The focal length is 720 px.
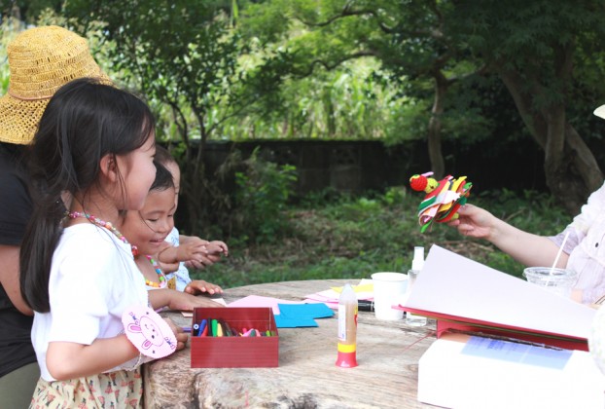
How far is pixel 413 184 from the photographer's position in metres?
1.98

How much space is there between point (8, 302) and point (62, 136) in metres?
0.54

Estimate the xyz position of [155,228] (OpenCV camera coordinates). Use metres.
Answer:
(-0.47, 0.08, 2.30)

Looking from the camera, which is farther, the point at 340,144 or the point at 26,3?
the point at 340,144

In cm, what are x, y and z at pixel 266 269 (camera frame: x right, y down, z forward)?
(-29, 51, 574)

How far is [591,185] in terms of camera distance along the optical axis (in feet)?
20.4

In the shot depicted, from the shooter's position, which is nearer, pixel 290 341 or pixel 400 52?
pixel 290 341

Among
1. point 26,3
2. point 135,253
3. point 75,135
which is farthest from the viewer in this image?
point 26,3

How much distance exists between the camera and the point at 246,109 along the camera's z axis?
6633mm

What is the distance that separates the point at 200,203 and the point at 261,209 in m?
0.55

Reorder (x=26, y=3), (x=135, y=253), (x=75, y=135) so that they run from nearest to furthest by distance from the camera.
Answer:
(x=75, y=135) < (x=135, y=253) < (x=26, y=3)

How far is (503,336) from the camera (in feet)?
5.49

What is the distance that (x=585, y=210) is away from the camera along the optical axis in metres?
2.41

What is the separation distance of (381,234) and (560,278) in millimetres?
4754

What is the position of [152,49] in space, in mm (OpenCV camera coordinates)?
(-1228, -1268, 5898)

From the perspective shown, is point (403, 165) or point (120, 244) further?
point (403, 165)

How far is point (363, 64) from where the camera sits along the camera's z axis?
10141 millimetres

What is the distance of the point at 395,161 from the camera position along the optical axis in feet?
28.7

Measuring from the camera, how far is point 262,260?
607 cm

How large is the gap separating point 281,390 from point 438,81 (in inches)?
245

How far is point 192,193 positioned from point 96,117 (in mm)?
4743

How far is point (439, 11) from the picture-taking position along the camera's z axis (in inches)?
230

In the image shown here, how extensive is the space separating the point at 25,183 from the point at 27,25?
6.00 m
